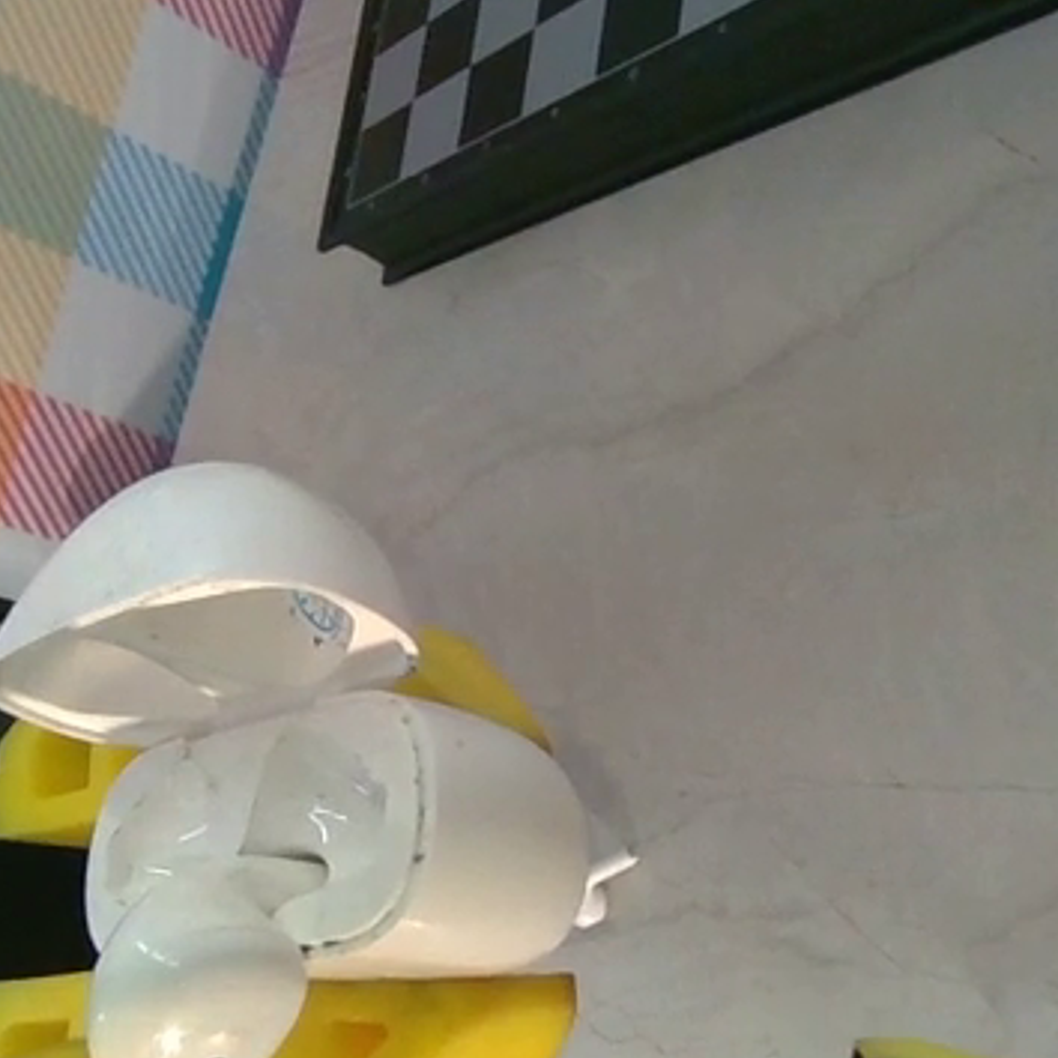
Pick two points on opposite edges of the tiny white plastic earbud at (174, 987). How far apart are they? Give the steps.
True span ≈ 1.5 cm
Opposite edges: (91, 987), (306, 987)
Span in the image = 306 - 91 = 215 px
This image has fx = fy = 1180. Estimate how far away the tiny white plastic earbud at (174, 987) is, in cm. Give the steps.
Depth = focal length * true span / span in the image = 1180 * 1.5 / 215 = 8.2 cm
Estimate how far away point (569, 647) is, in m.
0.441
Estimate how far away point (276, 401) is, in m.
0.655
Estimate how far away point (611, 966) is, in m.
0.393
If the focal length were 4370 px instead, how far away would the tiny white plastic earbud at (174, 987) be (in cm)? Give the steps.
Depth = focal length * true span / span in the image = 4370 * 1.5 / 215 = 30.5 cm
